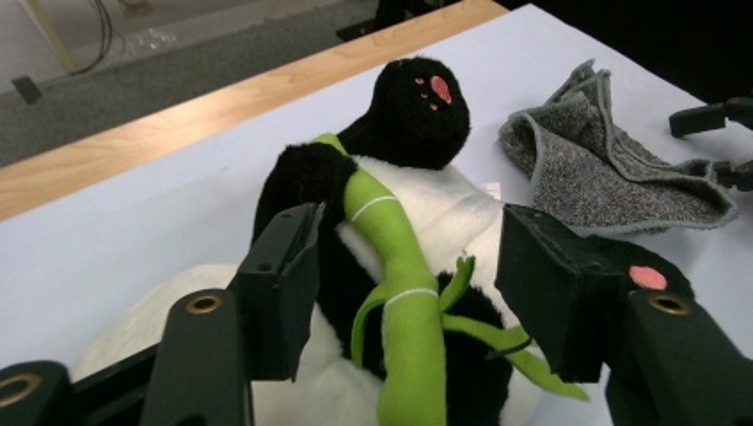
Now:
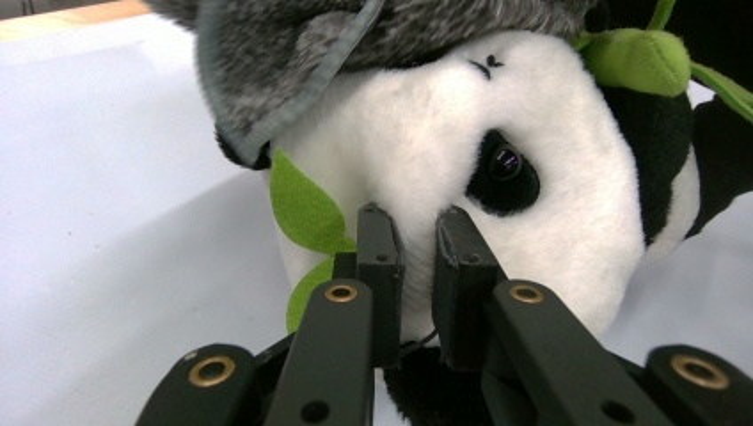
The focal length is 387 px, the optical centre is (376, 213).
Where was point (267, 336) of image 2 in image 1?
out of view
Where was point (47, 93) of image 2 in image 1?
[141, 250]
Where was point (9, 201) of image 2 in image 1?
hidden
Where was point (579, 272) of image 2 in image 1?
out of view
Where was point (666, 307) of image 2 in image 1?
out of view
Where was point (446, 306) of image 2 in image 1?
on the gripper
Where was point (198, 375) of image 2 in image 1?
on the gripper
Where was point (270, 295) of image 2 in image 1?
out of view
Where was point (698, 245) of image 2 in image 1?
out of view
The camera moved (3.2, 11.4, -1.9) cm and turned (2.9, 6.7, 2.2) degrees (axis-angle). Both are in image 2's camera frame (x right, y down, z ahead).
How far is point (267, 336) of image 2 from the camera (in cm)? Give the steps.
Same point in image 1: out of view, so can't triangulate
Estimated depth ~ 17.1 cm
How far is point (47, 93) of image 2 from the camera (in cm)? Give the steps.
Same point in image 1: (141, 250)
Lens distortion: small
Corrected for the turn = (141, 250) rotated by (-2.9, -6.7, -2.2) degrees = (74, 285)
Parallax in y = 285 - 93 = 192 px
Pixels from centre = 285 - 213 = 72 px
Depth = (focal length * move down - pixels from centre * move ahead) / parallax = (387 * 11.4 - 72 * (-1.9)) / 192 = (4411.8 - (-136.8)) / 192 = 4548.6 / 192 = 23.7 cm
